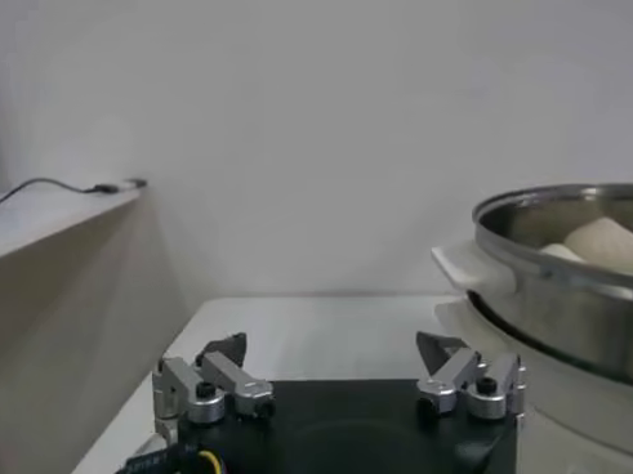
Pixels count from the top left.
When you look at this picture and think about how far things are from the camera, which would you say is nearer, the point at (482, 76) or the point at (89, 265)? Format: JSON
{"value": "point at (482, 76)"}
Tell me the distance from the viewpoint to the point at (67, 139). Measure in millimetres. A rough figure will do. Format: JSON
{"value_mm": 721}
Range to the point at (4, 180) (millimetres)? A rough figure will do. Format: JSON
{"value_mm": 752}
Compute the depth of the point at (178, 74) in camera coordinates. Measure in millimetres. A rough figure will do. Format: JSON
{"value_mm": 674}
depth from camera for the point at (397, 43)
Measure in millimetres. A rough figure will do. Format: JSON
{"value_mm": 629}
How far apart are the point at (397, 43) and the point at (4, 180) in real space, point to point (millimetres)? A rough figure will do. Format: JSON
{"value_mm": 720}
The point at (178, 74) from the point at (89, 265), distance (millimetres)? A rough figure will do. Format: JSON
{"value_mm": 386}
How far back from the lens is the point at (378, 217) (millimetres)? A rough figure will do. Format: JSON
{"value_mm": 710}
